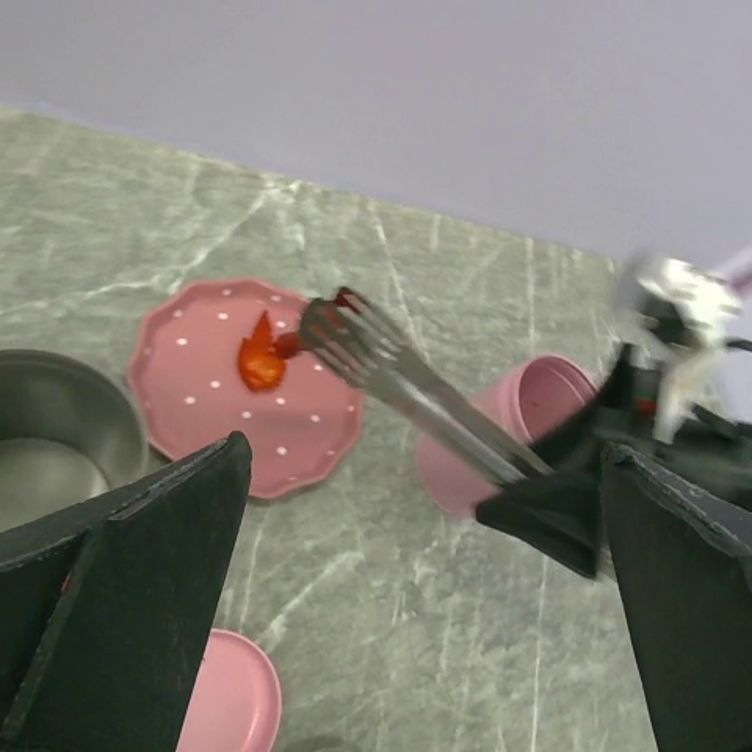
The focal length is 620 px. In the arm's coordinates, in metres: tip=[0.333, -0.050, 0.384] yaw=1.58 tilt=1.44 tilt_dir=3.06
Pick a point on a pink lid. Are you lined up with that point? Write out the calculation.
Pink lid: at (235, 708)
Spot straight below the gripper: (152, 632)
Gap right in the image: about 0.064 m
Gap up in the image: about -0.045 m
Image right, in the arm's axes = (cos(yaw), sin(yaw)) = (cos(1.58), sin(1.58)) = (-0.009, 1.000)
Image up, in the arm's axes = (-sin(yaw), cos(yaw)) = (-1.000, -0.009)
Move = gap right * image right + gap up * image up = 0.064 * (-0.009, 1.000) + (-0.045) * (-1.000, -0.009) = (0.044, 0.064) m
New position = tip + move = (0.333, -0.050) + (0.044, 0.064) = (0.377, 0.014) m
Length of the move = sqrt(0.044^2 + 0.064^2) = 0.078 m
Lined up (within 0.02 m)? 0.078 >= 0.02, so no
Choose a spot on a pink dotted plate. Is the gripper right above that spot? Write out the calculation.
Pink dotted plate: at (301, 423)
Spot straight below the gripper: (152, 632)
Gap right in the image: about 0.079 m
Gap up in the image: about 0.176 m
Image right, in the arm's axes = (cos(yaw), sin(yaw)) = (cos(1.58), sin(1.58)) = (-0.009, 1.000)
Image up, in the arm's axes = (-sin(yaw), cos(yaw)) = (-1.000, -0.009)
Move = gap right * image right + gap up * image up = 0.079 * (-0.009, 1.000) + 0.176 * (-1.000, -0.009) = (-0.177, 0.077) m
New position = tip + move = (0.333, -0.050) + (-0.177, 0.077) = (0.156, 0.027) m
Length of the move = sqrt((-0.177)^2 + 0.077^2) = 0.193 m
Lined up (within 0.02 m)? 0.193 >= 0.02, so no
